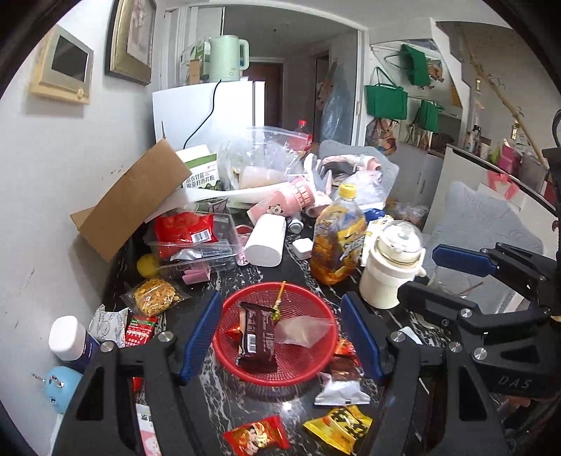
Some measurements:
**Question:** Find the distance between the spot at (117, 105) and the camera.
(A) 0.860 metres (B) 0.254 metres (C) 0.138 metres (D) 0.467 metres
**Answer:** D

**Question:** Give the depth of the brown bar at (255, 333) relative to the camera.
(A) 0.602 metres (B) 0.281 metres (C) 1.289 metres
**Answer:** B

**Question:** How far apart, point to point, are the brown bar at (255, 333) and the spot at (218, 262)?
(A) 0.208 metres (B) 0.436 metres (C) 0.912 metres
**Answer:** A

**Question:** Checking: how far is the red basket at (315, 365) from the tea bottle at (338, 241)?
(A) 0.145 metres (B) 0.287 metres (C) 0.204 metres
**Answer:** C

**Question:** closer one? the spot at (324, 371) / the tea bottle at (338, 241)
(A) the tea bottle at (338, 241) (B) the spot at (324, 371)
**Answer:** B

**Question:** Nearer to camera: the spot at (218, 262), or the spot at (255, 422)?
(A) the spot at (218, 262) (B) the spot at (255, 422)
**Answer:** B

